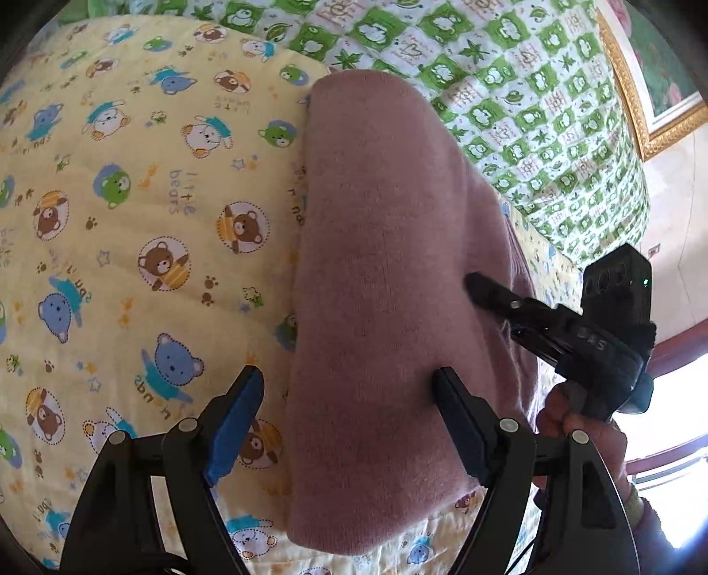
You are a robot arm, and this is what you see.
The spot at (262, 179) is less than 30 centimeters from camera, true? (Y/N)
Y.

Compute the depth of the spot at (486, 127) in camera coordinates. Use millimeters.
237 millimeters or so.

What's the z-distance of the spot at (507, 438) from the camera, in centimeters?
Roughly 6.4 centimeters from the viewpoint.

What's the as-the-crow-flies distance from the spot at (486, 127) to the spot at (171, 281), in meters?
Around 0.330 meters.

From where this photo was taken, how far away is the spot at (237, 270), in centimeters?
Roughly 14.9 centimeters from the viewpoint.

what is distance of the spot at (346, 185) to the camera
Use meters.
0.134 meters.

